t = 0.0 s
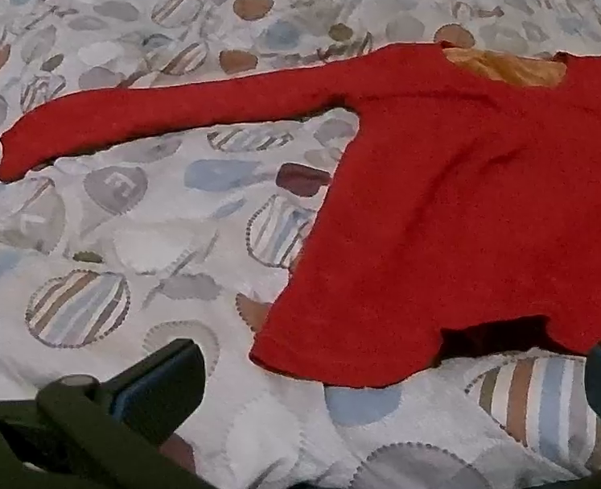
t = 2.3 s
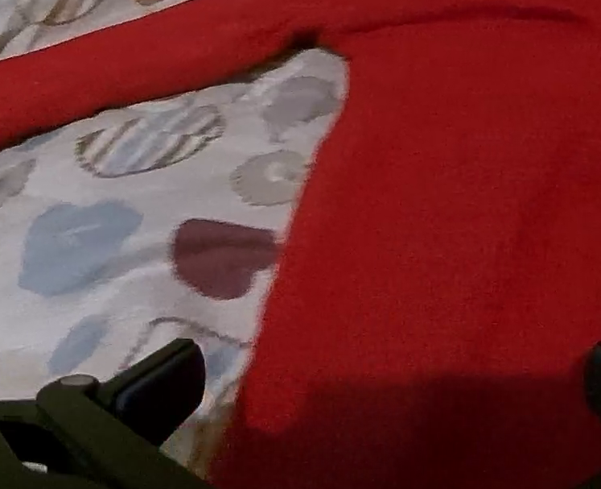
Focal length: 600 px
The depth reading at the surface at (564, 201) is 20.7cm.
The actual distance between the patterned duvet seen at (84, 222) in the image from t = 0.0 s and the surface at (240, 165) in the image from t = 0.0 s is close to 14.7cm.
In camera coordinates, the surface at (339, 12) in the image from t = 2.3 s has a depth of 35.4cm.
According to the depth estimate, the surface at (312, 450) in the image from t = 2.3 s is 16.2cm from the camera.
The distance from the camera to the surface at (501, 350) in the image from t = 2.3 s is 17.3cm.
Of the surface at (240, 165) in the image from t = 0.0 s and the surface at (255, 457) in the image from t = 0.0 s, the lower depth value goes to the surface at (255, 457) in the image from t = 0.0 s.
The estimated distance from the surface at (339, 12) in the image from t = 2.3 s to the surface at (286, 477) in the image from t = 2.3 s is 28.8cm.
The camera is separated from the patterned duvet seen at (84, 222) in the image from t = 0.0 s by 47.8cm.
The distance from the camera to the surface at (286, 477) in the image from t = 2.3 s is 15.9cm.
